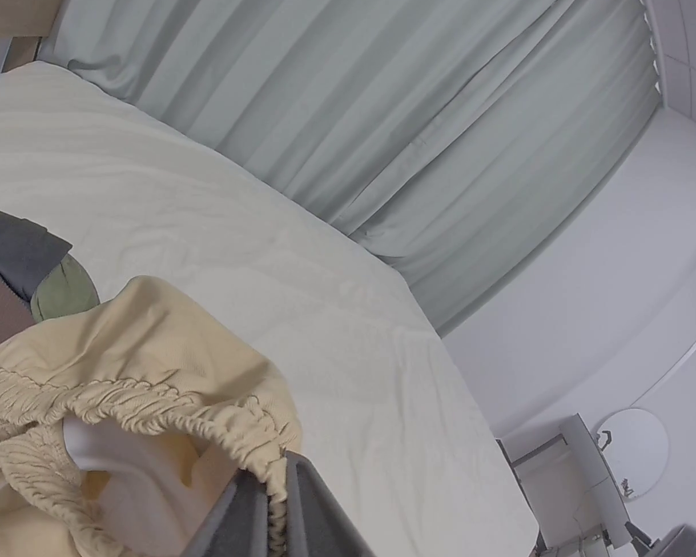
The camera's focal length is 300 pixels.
estimated 3D distance, pixel 308,357 to pixel 333,105 (metres)	0.981
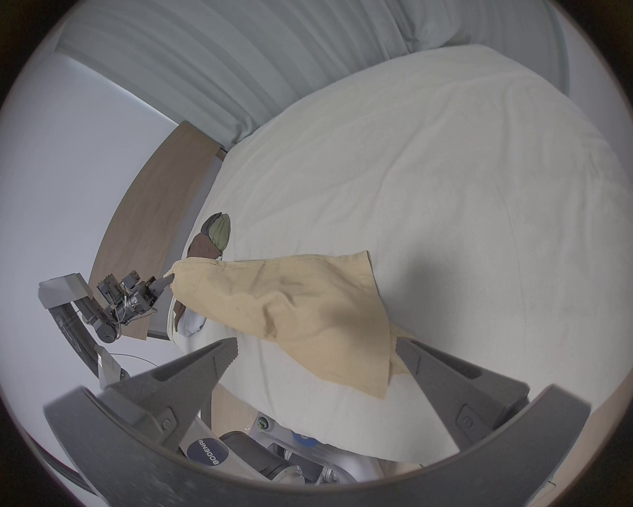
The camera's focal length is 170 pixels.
estimated 3D distance, pixel 444,287 to pixel 461,288 (metres)	0.024
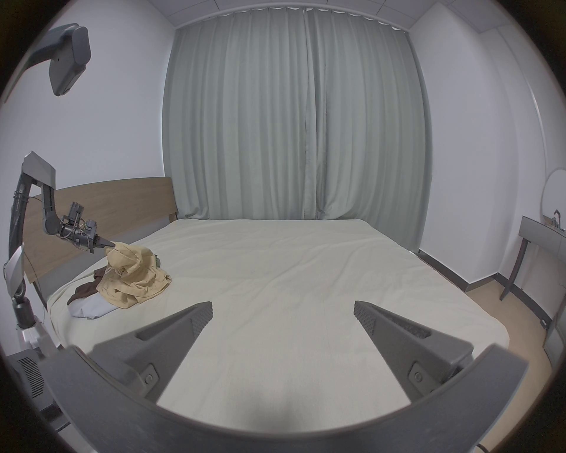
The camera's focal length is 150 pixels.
estimated 3D distance, pixel 172,102 to pixel 390,128 (metres)	2.188
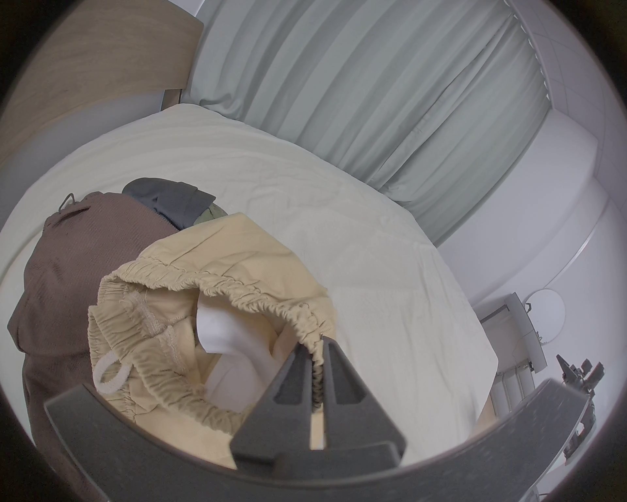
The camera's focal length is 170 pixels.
estimated 3D distance, pixel 437,224 to pixel 439,302 (metres)	1.490
